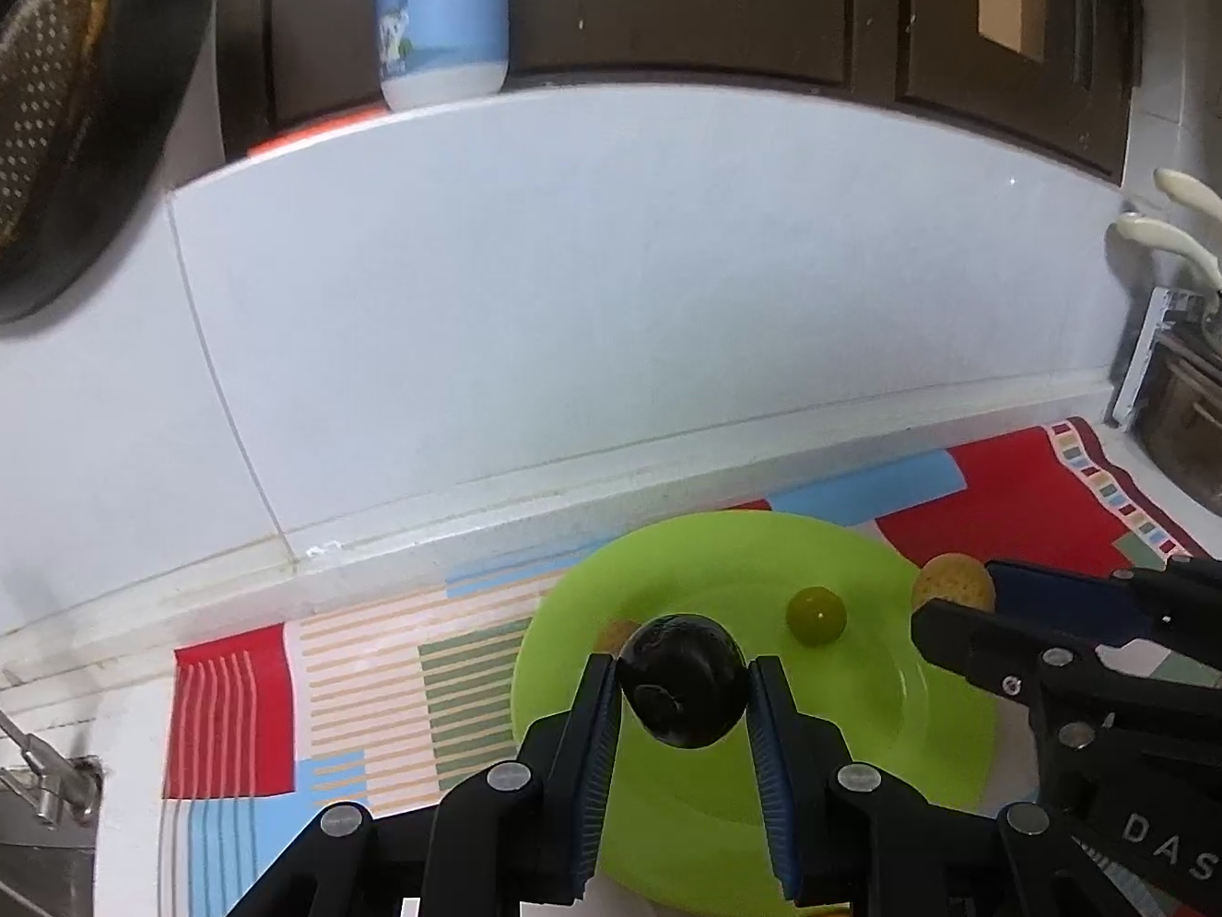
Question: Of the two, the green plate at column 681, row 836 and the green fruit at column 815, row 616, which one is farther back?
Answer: the green fruit

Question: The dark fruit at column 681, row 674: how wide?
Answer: ~2.5 cm

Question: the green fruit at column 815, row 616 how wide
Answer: ~2.9 cm

